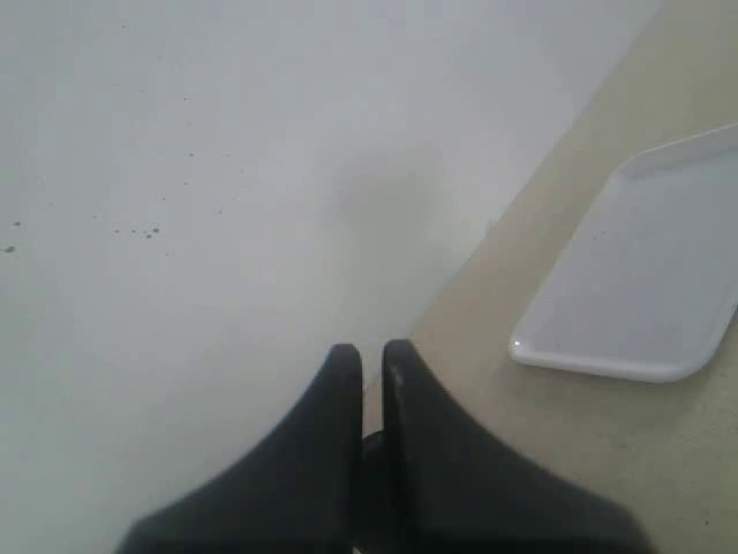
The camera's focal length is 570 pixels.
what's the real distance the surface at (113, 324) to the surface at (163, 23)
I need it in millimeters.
314 millimeters
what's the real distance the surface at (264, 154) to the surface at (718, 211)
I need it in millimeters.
431 millimeters
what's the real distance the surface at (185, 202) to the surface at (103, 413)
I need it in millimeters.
240 millimeters
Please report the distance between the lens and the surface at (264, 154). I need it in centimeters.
62.4 centimeters
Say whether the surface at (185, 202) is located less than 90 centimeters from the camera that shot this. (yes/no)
yes
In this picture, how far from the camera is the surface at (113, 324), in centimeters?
60.5 centimeters
